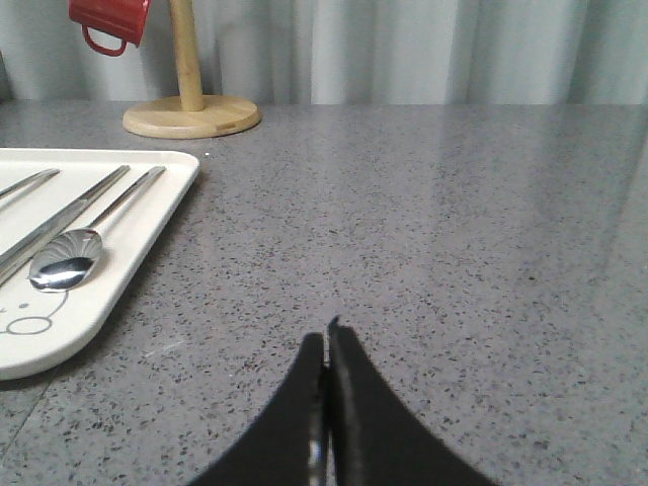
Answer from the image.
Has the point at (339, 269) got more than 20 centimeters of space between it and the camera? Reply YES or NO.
YES
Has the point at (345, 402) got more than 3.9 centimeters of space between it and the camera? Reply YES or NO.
YES
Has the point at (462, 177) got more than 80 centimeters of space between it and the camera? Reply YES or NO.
NO
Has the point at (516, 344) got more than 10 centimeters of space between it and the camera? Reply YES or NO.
YES
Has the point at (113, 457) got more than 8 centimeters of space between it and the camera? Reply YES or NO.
YES
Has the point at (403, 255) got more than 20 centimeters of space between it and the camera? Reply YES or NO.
YES
